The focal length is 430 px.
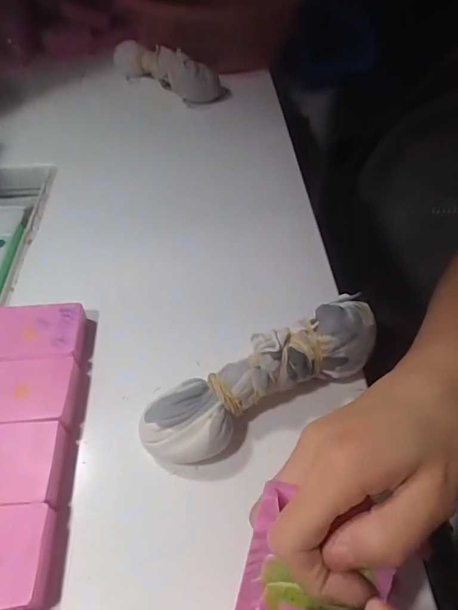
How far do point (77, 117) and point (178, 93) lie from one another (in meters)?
0.20

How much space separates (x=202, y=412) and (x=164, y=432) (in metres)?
0.02

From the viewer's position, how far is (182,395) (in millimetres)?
247

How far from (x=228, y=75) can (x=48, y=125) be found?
0.918ft

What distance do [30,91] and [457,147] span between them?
835 millimetres

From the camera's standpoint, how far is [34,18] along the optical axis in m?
0.61

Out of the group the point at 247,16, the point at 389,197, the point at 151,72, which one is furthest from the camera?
the point at 389,197

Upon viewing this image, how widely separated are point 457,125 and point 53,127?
785mm

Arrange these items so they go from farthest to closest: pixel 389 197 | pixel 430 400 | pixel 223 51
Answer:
pixel 389 197 → pixel 223 51 → pixel 430 400

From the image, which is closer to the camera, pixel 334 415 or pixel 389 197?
pixel 334 415

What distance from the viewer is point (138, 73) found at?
570mm

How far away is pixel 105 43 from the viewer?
617mm

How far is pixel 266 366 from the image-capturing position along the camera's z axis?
0.825 feet

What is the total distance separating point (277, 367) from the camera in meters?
0.25

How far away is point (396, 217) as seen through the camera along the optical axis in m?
1.01

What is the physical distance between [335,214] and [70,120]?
0.59 m

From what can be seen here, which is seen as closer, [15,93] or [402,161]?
[15,93]

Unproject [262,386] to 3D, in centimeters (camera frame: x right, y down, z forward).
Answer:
(1.9, 4.8, 24.7)

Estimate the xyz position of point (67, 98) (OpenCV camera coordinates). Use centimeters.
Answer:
(-22.5, -28.9, 59.6)

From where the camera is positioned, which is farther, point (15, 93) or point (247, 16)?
point (15, 93)

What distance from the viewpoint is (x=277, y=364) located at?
9.88 inches

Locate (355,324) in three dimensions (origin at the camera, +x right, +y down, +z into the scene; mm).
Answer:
(77, 12, 261)

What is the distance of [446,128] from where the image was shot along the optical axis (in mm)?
890
